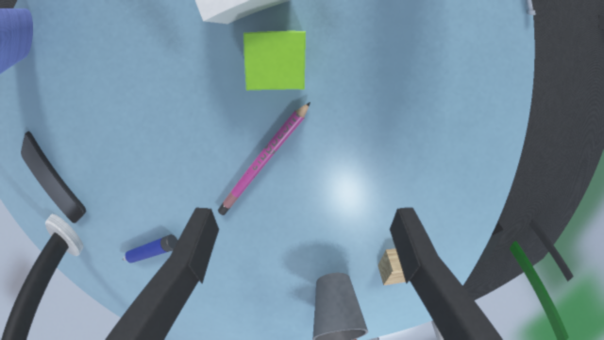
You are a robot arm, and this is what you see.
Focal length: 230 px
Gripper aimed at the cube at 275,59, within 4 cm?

no

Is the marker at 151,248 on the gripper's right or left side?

left

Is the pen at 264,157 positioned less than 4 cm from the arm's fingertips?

no

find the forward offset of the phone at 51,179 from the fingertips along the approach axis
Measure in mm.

58

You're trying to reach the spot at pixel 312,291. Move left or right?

right

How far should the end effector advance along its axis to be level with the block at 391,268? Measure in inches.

2.2

